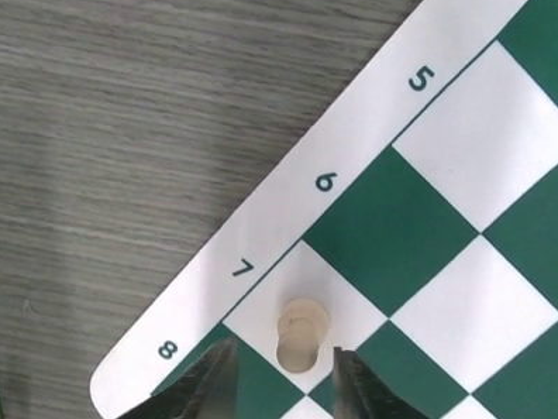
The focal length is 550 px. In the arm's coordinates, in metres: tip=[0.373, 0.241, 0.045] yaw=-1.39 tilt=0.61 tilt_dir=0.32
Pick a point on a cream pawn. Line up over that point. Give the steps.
Cream pawn: pixel (302, 335)
Where the gripper would land: (282, 360)
Error right in the picture ≈ 0.005 m
Error up in the picture ≈ 0.006 m
Picture right, in the arm's axes = (cos(yaw), sin(yaw)) = (cos(-1.39), sin(-1.39)) = (0.180, -0.984)
Picture up, in the arm's axes = (-sin(yaw), cos(yaw)) = (0.984, 0.180)
Move = error right × picture right + error up × picture up = 0.005 × (0.180, -0.984) + 0.006 × (0.984, 0.180) = (0.007, -0.004) m
Target = tip + move = (0.373, 0.241) + (0.007, -0.004) = (0.380, 0.237) m
Length of the move = √(0.007² + (-0.004)²) = 0.008 m
Lined up before moving (within 0.02 m)? 0.008 < 0.02, so yes
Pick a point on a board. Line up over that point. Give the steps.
Board: pixel (543, 225)
Where the gripper would land: (282, 360)
Error right in the picture ≈ 0.072 m
Error up in the picture ≈ 0.035 m
Picture right, in the arm's axes = (cos(yaw), sin(yaw)) = (cos(-1.39), sin(-1.39)) = (0.180, -0.984)
Picture up, in the arm's axes = (-sin(yaw), cos(yaw)) = (0.984, 0.180)
Move = error right × picture right + error up × picture up = 0.072 × (0.180, -0.984) + 0.035 × (0.984, 0.180) = (0.047, -0.065) m
Target = tip + move = (0.373, 0.241) + (0.047, -0.065) = (0.420, 0.176) m
Length of the move = √(0.047² + (-0.065)²) = 0.080 m
Lined up before moving (within 0.02 m)? 0.080 ≥ 0.02, so no
